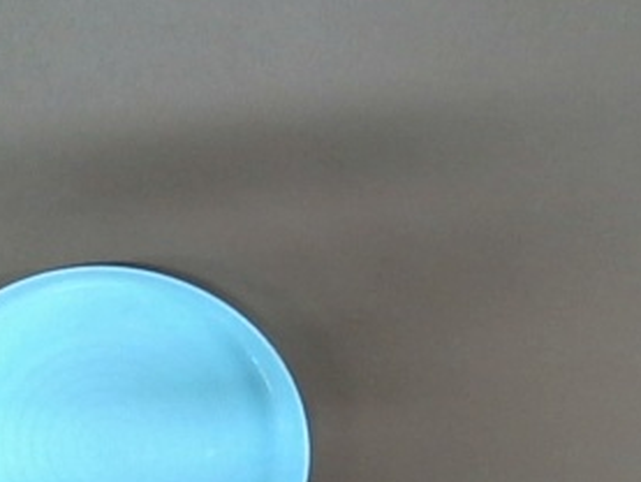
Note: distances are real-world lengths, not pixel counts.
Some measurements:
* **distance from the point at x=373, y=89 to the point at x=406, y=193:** 5 cm
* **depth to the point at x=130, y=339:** 40 cm
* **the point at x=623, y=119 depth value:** 41 cm
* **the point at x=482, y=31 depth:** 39 cm
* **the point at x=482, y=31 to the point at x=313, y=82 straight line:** 7 cm
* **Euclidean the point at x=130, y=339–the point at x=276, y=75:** 13 cm
